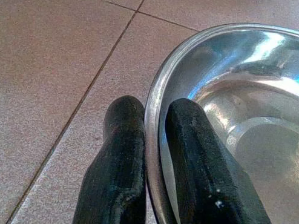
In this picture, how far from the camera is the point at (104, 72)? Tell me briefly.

Estimated at 162 millimetres.

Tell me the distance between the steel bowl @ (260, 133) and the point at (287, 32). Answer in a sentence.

The distance is about 66 millimetres.

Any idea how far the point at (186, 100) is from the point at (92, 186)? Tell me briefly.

About 50 millimetres apart.

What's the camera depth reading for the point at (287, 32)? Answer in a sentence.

It's roughly 152 millimetres from the lens.

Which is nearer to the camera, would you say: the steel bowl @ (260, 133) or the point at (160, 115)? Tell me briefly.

The point at (160, 115).

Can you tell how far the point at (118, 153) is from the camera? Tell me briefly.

Maybe 67 millimetres.

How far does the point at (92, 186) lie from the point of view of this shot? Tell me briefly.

About 62 millimetres.

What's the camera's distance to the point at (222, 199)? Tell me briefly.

58 millimetres or so.

